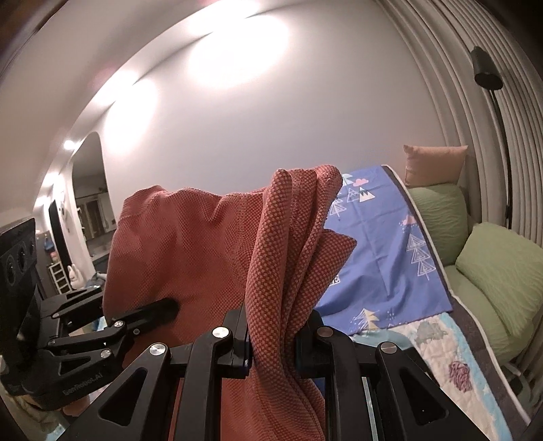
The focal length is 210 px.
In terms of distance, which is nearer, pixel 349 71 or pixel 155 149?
pixel 349 71

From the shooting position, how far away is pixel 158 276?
0.151 m

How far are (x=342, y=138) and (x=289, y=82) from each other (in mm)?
479

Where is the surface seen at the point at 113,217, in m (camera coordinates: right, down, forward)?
(-2.921, -0.398, 3.035)

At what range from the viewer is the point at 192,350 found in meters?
0.070

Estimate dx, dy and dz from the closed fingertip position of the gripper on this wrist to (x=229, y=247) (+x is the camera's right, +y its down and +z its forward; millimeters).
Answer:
(-32, -30, 20)

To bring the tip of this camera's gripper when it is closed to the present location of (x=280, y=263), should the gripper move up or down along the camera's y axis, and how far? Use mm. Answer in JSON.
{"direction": "up", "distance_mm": 27}

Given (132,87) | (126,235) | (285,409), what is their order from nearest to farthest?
1. (285,409)
2. (126,235)
3. (132,87)

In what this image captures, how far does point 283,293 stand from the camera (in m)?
0.088

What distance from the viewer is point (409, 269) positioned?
0.679m

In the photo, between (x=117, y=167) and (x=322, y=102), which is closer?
(x=322, y=102)

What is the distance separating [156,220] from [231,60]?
146.4 cm

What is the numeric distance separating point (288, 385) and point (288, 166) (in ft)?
3.847

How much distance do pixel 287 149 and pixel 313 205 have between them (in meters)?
1.138

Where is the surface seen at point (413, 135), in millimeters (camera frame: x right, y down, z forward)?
(837, -613, 927)

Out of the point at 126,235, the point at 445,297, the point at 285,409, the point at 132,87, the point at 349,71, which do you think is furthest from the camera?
the point at 132,87

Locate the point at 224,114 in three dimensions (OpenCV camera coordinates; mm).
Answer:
(-300, -782, 1133)

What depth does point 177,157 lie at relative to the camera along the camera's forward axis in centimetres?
126.9

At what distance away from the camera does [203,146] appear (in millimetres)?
1212

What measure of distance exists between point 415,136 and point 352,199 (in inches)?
24.48

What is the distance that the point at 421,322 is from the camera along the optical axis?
0.477m

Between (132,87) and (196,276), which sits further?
(132,87)

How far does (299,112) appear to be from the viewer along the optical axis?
1.052 metres

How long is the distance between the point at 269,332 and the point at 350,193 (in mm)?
1016

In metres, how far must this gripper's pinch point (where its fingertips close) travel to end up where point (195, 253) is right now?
0.071

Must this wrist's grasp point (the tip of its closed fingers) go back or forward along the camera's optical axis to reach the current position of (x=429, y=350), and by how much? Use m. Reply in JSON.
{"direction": "forward", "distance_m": 0.234}

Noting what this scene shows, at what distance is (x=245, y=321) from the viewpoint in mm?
93
